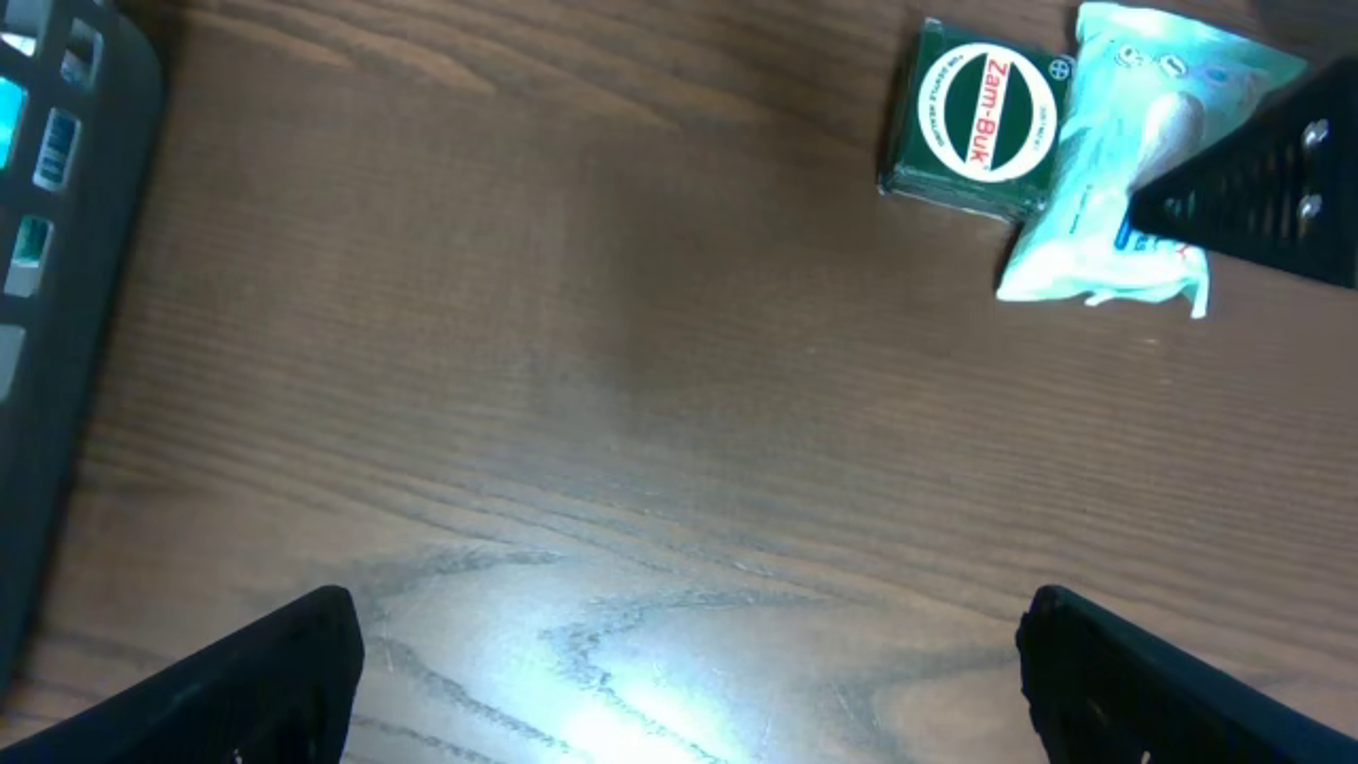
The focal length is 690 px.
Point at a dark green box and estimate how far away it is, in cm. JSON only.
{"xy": [968, 160], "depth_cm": 26.5}
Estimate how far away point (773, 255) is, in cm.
28.7
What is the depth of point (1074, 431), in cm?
28.5
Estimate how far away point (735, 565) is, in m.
0.278
